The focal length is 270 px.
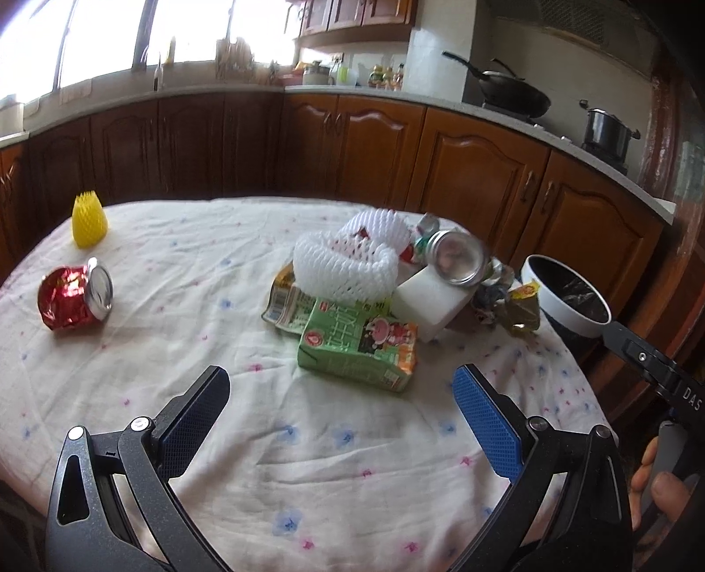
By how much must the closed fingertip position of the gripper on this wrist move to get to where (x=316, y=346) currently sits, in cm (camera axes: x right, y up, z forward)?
(-1.6, -0.4, 5.2)

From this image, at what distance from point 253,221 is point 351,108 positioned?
2.957 feet

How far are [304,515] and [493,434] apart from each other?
0.115 m

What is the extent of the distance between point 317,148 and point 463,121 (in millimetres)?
731

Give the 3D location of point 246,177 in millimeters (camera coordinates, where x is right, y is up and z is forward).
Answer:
(-519, 623, 1366)

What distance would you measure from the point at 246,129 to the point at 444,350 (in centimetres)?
144.8

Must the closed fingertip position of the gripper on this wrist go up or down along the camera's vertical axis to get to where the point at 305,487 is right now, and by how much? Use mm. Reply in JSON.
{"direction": "down", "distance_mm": 81}

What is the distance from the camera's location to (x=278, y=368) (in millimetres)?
196

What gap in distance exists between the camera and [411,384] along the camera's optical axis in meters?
0.198

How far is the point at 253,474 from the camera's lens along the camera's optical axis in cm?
12.8

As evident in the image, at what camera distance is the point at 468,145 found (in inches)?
28.11

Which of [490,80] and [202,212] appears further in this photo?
[490,80]

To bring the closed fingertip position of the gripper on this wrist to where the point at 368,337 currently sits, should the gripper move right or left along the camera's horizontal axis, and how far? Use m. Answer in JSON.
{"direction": "right", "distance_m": 0.021}

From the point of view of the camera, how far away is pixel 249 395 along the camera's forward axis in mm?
172

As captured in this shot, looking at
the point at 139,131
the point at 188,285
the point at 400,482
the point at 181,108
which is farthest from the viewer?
the point at 181,108

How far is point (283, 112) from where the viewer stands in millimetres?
1257

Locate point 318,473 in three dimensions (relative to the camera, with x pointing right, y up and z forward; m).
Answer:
(-0.012, -0.110, 0.136)

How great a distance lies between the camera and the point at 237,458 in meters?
0.134

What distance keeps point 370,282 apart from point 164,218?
0.364 metres

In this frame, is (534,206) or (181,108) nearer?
(534,206)

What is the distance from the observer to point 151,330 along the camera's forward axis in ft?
0.653

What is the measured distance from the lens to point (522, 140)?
575 mm

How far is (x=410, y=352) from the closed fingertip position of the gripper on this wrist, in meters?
0.077

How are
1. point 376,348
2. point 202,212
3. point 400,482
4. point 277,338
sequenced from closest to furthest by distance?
point 400,482 → point 376,348 → point 277,338 → point 202,212

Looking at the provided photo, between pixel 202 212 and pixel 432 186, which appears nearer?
pixel 202 212

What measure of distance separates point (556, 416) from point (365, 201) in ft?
3.516

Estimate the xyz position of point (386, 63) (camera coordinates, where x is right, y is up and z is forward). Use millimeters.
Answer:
(290, 1408, 1236)
